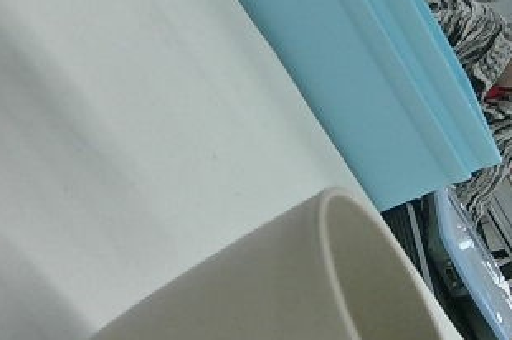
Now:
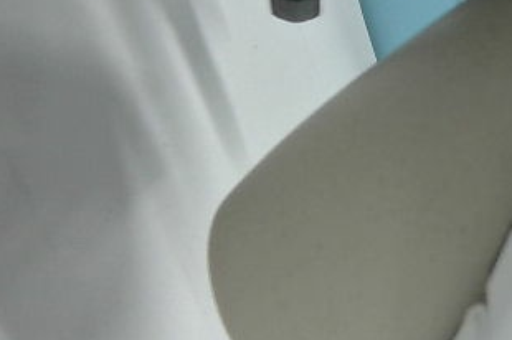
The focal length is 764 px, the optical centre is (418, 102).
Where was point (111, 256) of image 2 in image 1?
out of view
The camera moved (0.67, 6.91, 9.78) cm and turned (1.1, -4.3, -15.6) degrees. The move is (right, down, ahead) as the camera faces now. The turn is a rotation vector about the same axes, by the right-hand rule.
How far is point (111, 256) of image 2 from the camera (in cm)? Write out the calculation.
In image 1: out of view, so can't triangulate
Depth by eye ≈ 20.9 cm
